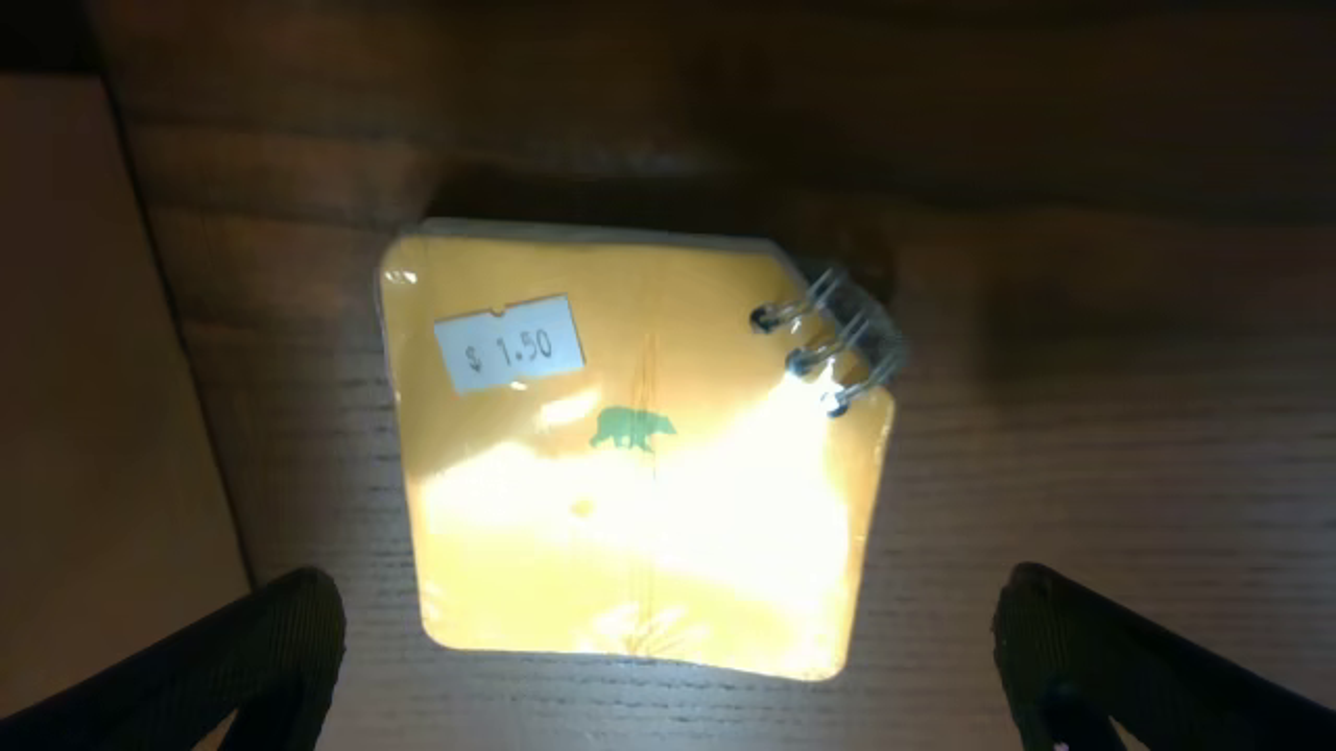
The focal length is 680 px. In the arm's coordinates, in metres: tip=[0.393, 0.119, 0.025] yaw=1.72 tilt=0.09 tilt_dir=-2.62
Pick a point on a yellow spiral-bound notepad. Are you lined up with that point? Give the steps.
Yellow spiral-bound notepad: at (641, 478)
Where the gripper would land: (665, 541)
Offset right in the image ≈ -0.003 m
Offset up in the image ≈ 0.012 m
Image right, in the arm's axes = (cos(yaw), sin(yaw)) = (cos(1.72), sin(1.72)) = (-0.149, 0.989)
Image up, in the arm's axes = (-sin(yaw), cos(yaw)) = (-0.989, -0.149)
Move = offset right × image right + offset up × image up = -0.003 × (-0.149, 0.989) + 0.012 × (-0.989, -0.149) = (-0.011, -0.005) m
Goal = tip + move = (0.393, 0.119) + (-0.011, -0.005) = (0.382, 0.114) m
Length of the move = √((-0.011)² + (-0.005)²) = 0.012 m
Lined up (within 0.02 m)? 0.012 < 0.02, so yes
